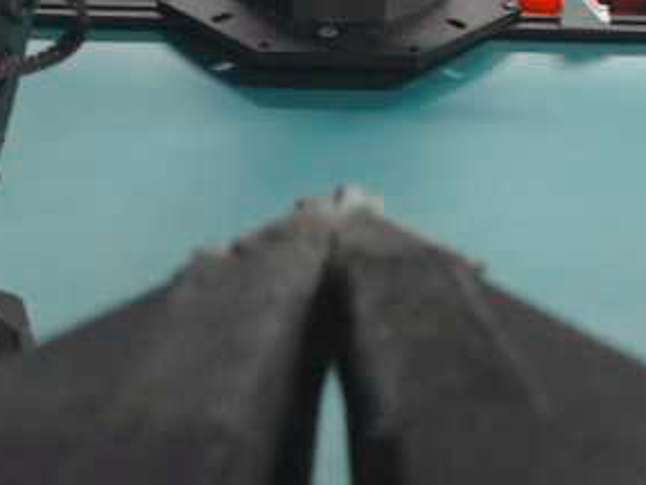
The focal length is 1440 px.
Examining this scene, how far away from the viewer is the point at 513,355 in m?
0.077

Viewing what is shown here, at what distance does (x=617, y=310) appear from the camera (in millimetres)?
571

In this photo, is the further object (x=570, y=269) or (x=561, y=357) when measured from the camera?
(x=570, y=269)

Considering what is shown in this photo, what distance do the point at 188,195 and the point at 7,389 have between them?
1.845ft

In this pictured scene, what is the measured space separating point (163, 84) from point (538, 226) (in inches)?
8.18

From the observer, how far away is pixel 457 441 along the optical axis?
0.066 meters

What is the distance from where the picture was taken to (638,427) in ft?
0.223

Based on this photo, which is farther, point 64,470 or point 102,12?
point 102,12

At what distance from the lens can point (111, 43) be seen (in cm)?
74.6

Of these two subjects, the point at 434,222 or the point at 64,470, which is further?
the point at 434,222

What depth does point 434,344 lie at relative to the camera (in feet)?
0.262

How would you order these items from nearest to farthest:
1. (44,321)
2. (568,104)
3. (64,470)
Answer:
1. (64,470)
2. (44,321)
3. (568,104)

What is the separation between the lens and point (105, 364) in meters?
0.075

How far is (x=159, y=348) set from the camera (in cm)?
7.8

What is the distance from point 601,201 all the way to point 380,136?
109 millimetres

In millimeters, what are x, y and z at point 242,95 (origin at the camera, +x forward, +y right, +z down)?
(703, -39, -72)

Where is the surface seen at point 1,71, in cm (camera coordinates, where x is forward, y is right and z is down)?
(35.9, -8.1, -4.3)

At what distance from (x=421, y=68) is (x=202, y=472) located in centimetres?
66.4

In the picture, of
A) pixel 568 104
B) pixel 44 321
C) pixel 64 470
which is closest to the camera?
pixel 64 470

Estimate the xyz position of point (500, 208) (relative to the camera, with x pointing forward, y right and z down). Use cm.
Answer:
(63.0, 7.8, -1.5)

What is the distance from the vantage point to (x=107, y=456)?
64 mm

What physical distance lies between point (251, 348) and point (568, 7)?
2.348ft

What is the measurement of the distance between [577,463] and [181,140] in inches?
24.05
